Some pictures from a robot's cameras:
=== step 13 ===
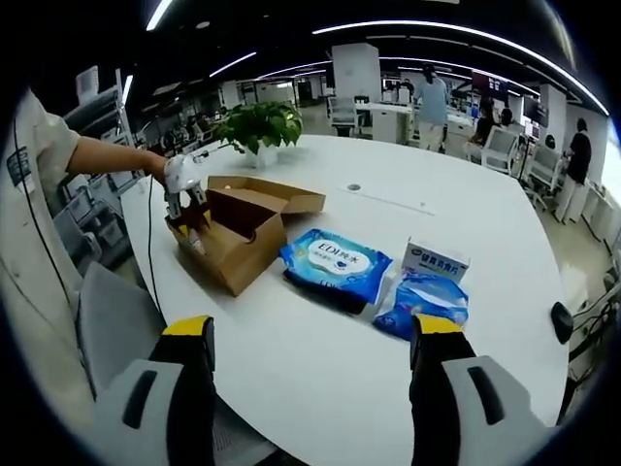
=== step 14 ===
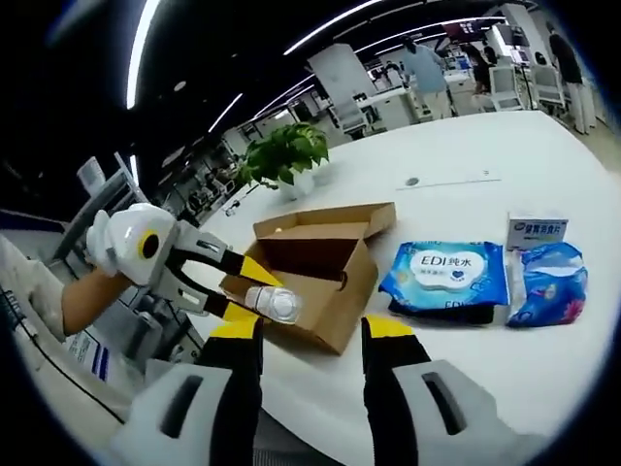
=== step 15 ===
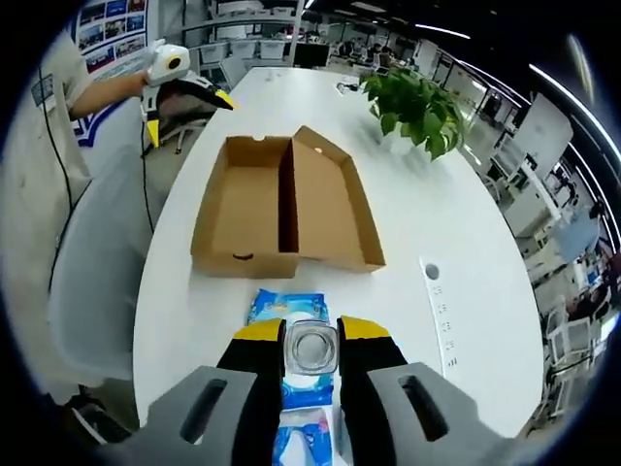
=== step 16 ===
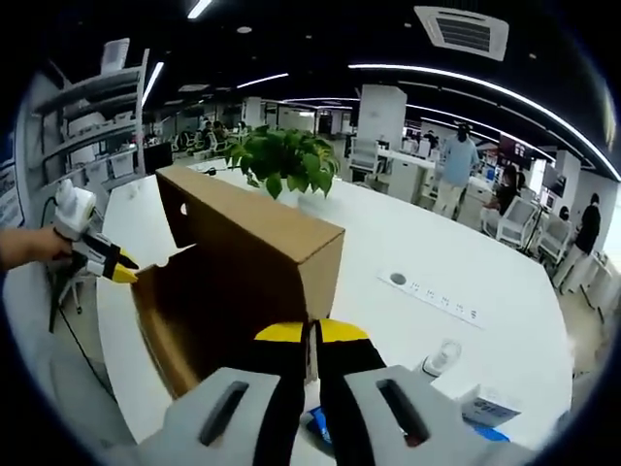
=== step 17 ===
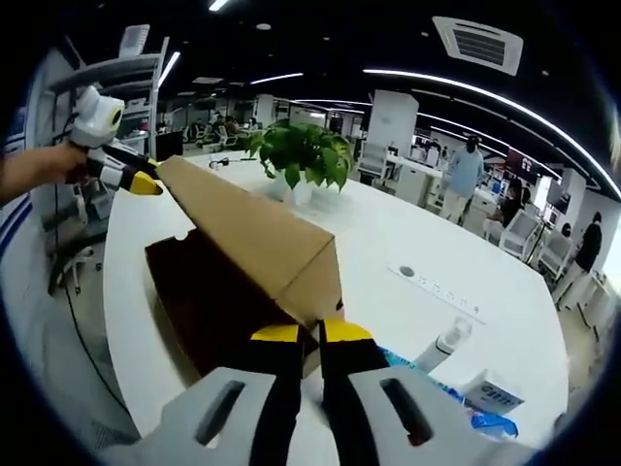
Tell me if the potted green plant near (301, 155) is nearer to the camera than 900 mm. yes
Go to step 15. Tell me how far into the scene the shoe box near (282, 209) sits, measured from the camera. 418 mm
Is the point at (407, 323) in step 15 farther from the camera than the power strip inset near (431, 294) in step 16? no
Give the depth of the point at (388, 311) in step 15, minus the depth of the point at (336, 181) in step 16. -796 mm
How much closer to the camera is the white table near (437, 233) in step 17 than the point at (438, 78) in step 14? 907 mm
